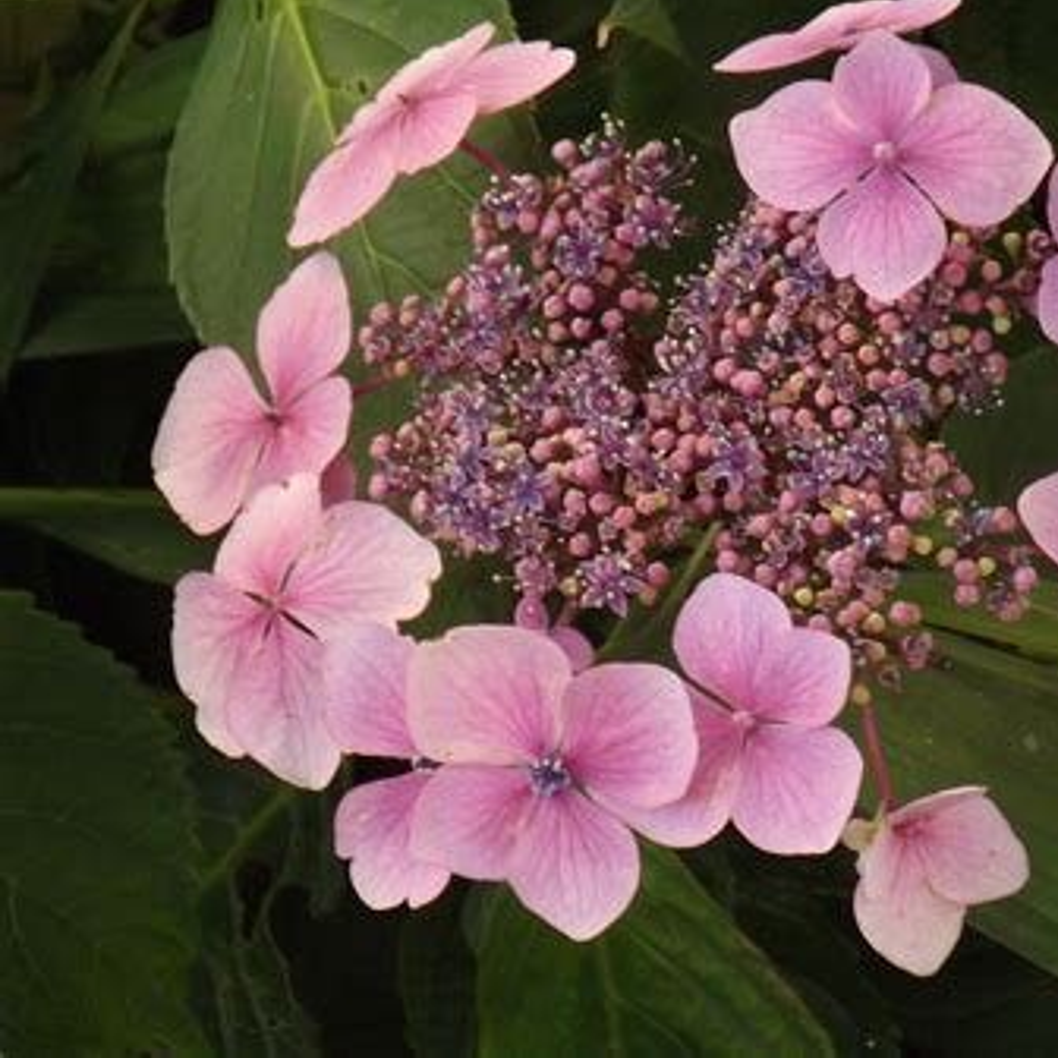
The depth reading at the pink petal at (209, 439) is 37 centimetres.
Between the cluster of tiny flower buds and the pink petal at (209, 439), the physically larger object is the cluster of tiny flower buds.
